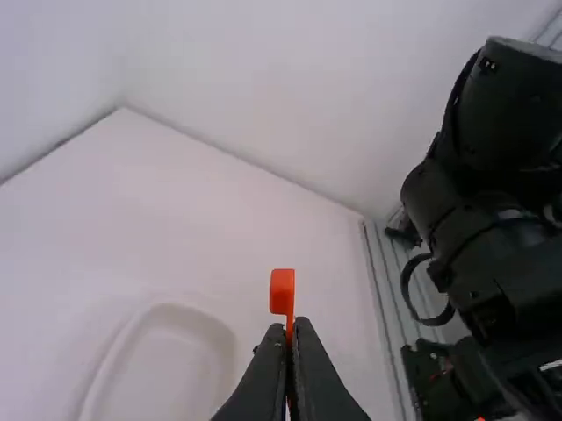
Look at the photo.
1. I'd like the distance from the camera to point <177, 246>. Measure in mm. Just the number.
573
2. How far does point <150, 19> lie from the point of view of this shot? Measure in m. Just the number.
0.737
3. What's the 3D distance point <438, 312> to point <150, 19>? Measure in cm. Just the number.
87.1
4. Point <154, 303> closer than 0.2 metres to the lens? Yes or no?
No
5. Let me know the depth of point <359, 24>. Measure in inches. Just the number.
28.0
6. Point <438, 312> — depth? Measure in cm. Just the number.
69.6
